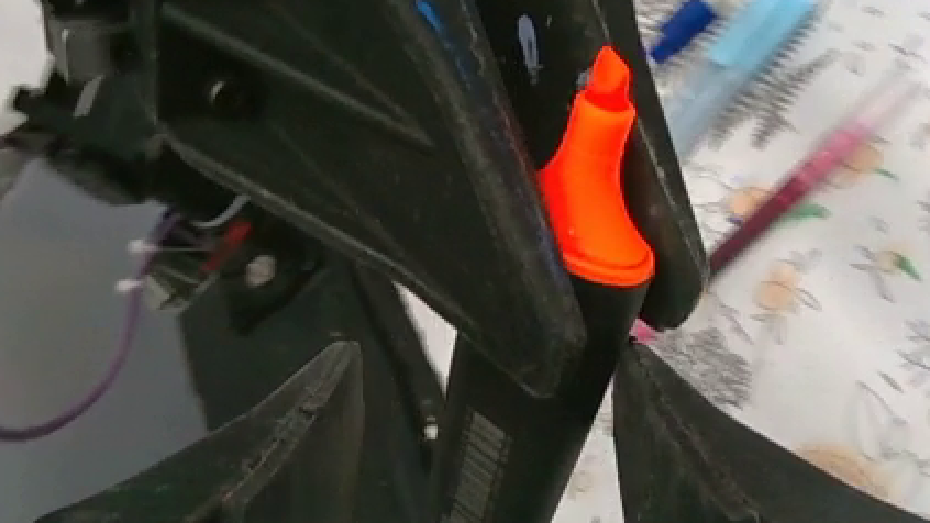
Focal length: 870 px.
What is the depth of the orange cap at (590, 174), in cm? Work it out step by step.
Actual size ≈ 2.6 cm
Edges: (579, 92), (605, 284)
Apparent size = √((605 − 579)² + (284 − 92)²) = 194 px
Distance = focal length × actual size ÷ apparent size = 870 × 2.6 ÷ 194 = 11.7 cm
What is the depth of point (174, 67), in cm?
13.3
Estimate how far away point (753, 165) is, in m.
0.34
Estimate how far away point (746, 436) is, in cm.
10.0
